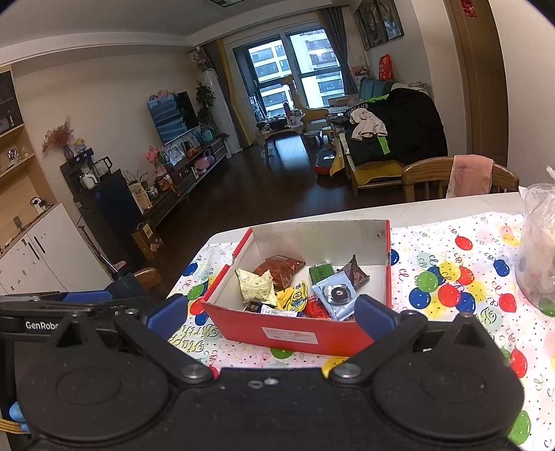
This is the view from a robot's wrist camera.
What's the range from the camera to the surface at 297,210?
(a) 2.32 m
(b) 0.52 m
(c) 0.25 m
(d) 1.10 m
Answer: a
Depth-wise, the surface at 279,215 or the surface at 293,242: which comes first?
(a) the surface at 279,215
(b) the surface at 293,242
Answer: b
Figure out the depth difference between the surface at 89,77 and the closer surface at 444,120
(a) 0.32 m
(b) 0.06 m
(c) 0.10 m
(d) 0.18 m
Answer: a
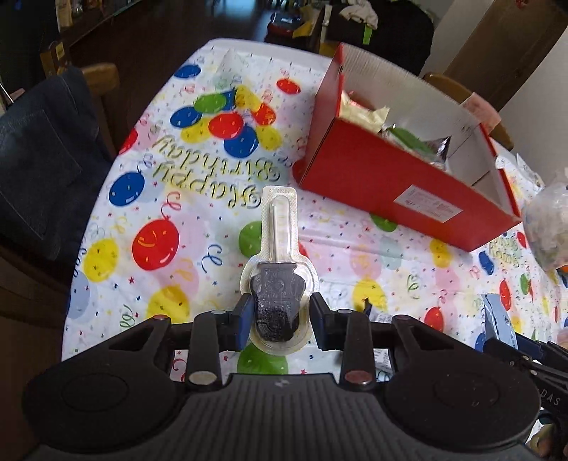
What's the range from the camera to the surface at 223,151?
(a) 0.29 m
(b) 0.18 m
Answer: a
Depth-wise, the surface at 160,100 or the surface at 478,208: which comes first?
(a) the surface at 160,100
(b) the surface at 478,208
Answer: b
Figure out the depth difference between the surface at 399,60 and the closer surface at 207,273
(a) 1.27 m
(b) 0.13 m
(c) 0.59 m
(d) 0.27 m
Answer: a
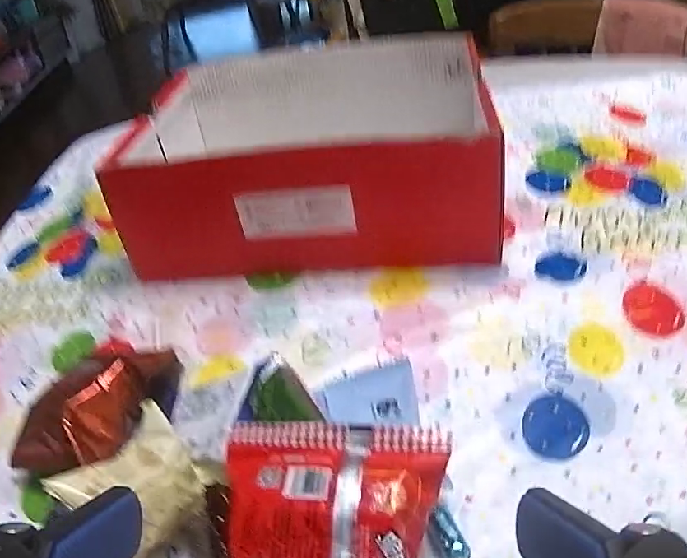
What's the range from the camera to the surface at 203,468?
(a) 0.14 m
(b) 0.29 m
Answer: b
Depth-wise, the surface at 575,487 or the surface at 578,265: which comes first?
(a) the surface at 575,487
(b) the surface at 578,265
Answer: a
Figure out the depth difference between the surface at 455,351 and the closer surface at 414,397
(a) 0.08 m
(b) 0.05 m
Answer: b
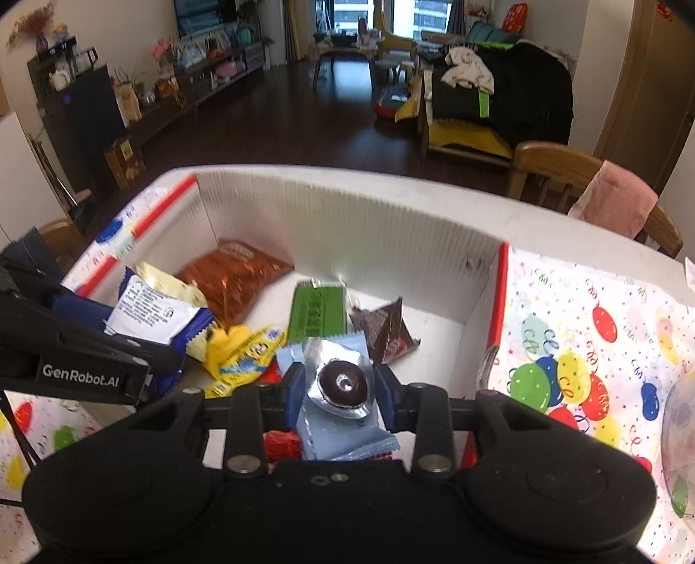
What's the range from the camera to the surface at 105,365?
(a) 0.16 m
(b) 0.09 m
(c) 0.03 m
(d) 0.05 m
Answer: b
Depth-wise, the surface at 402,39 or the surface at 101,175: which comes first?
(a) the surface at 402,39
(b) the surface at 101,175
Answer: b
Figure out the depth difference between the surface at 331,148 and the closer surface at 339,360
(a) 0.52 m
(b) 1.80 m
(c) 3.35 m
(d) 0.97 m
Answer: b
